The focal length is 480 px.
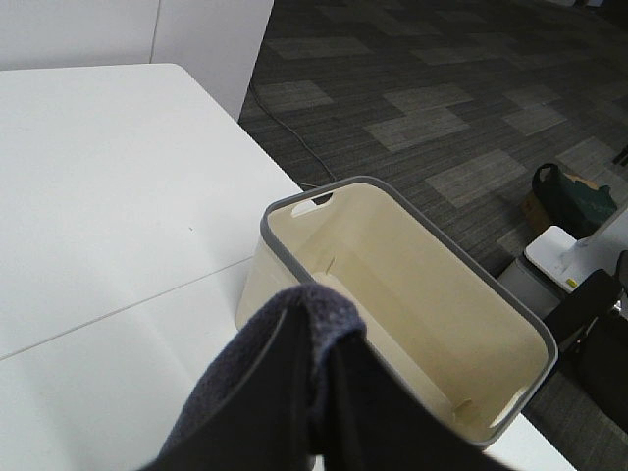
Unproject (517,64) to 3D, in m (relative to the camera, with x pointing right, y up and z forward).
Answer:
(2.078, 1.516, 4.950)

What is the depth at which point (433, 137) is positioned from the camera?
10.311 ft

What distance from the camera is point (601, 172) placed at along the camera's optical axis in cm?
361.8

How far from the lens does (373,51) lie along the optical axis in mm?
3914

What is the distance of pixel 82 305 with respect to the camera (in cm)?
65.8

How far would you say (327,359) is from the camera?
9.4 cm

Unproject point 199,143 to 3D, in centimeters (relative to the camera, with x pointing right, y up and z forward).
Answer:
(-23.5, 14.6, 101.1)

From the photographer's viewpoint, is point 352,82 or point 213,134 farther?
point 352,82

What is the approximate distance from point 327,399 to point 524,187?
127.68 inches

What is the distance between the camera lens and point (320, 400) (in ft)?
0.323

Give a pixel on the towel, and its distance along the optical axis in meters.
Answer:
(279, 339), 0.098 meters

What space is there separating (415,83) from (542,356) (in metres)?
3.349

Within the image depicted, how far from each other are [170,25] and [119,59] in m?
0.151

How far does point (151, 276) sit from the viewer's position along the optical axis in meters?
0.731

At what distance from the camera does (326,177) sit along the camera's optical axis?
2.429 metres

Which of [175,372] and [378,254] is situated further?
[378,254]

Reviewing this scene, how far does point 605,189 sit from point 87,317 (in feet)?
9.784

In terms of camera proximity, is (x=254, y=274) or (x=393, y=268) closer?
(x=254, y=274)
